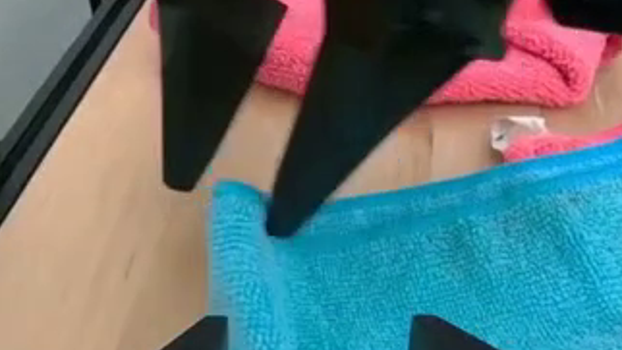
Q: Give an estimate of the distance between the spot at pixel (337, 215) and the sky-blue towel at (507, 325).
A: 2.5 inches
Q: Give an estimate of the distance between the spot at pixel (64, 132) and the spot at pixel (109, 327).
A: 3.9 inches
Q: Give an estimate of the distance between the spot at pixel (196, 279) and the spot at pixel (60, 258).
A: 1.9 inches
Q: Give an estimate of the distance between the spot at pixel (478, 2) and the spot at pixel (6, 18).
A: 70.0 inches
